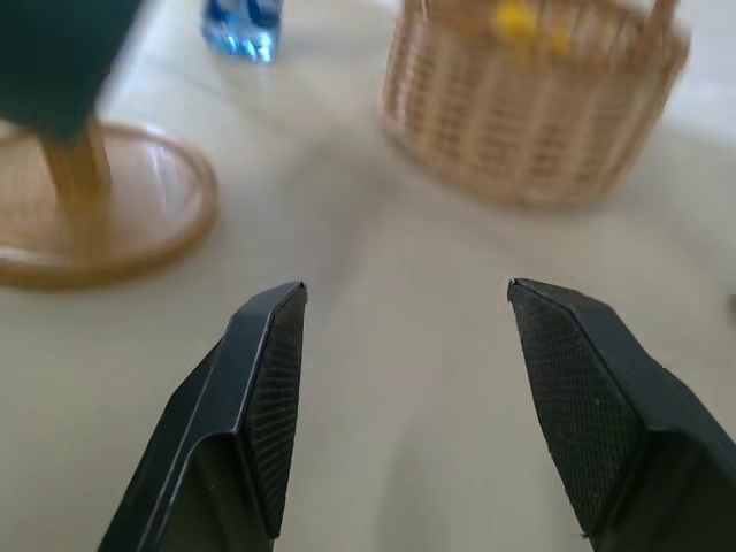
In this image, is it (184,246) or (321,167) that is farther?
(321,167)

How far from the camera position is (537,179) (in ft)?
0.977

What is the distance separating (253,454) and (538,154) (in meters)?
0.279

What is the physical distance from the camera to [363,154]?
343mm

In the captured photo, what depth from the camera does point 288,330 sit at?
8.1cm

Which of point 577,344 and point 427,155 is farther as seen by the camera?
point 427,155

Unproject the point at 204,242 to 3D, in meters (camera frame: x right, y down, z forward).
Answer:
(-0.082, -0.017, 0.234)

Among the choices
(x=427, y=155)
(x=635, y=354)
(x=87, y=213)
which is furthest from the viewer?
(x=427, y=155)

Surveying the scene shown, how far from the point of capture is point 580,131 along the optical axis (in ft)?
0.917

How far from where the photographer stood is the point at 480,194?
315mm

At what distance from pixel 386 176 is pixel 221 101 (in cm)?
14.6

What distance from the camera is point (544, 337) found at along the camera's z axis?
0.085 meters

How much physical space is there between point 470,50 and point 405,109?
0.063m

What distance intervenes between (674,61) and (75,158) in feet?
1.144

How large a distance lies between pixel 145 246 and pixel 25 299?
2.04 inches

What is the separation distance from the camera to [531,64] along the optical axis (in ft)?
0.841

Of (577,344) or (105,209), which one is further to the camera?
(105,209)

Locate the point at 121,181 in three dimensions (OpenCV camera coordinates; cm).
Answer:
(-12.9, -5.0, 24.1)

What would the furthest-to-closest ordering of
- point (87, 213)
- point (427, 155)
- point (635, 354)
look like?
1. point (427, 155)
2. point (87, 213)
3. point (635, 354)

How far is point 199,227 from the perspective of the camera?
0.232 meters

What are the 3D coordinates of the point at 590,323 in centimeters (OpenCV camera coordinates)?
(3.6, 0.8, 7.1)

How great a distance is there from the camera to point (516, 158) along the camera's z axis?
0.290 metres

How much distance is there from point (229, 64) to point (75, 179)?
23.6 cm
